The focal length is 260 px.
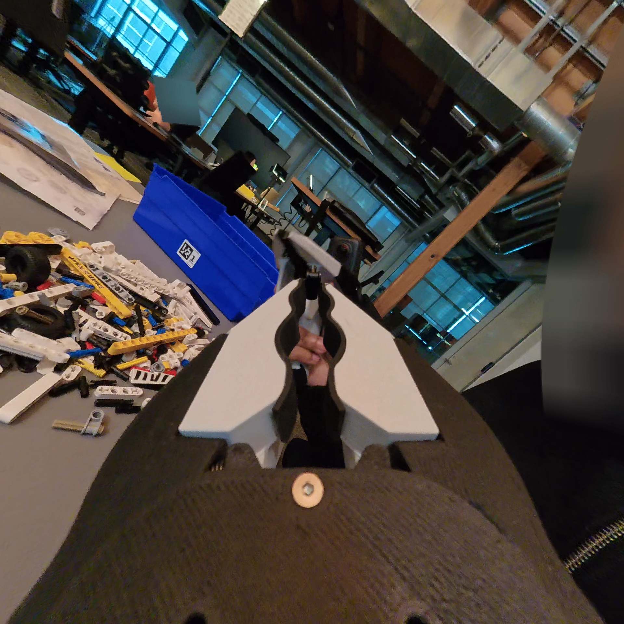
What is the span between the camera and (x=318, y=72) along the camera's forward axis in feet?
13.404

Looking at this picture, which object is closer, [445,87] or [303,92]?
[445,87]

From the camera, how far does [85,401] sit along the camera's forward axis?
7.16 inches

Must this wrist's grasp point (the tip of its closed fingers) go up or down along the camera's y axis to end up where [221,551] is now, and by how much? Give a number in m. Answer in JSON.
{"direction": "down", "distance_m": 0.053}

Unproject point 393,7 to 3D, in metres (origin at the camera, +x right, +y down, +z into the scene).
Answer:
(0.635, -2.376, 2.042)

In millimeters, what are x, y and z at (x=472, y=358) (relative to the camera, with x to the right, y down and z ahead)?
(2030, 585, 3306)

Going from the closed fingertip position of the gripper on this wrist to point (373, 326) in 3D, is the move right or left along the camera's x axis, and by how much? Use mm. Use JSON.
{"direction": "right", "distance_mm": 24}

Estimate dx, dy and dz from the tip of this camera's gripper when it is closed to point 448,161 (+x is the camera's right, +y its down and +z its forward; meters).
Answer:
(1.914, -2.110, 3.531)

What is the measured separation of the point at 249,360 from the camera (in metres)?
0.085

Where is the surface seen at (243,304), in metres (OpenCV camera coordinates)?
(-0.107, -0.012, 0.413)

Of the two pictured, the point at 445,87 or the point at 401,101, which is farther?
the point at 401,101

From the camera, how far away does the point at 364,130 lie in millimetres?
4714

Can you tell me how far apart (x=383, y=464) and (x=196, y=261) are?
44.2 cm

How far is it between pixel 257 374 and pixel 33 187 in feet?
1.383

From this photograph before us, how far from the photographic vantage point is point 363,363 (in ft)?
0.277

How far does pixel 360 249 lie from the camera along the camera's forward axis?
339 mm

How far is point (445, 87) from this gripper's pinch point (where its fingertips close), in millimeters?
4052

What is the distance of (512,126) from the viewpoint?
2.409 metres

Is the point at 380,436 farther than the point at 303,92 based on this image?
No

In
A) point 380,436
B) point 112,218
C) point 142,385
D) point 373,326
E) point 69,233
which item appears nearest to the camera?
point 380,436

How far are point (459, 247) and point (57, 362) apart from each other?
5602 millimetres

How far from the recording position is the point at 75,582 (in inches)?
1.63

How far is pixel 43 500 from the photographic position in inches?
5.22

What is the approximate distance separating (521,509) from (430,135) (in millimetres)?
4841

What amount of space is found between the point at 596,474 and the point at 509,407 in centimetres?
8.6

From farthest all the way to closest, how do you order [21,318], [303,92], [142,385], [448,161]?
[303,92] > [448,161] > [142,385] > [21,318]

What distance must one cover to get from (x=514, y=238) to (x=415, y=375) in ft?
13.446
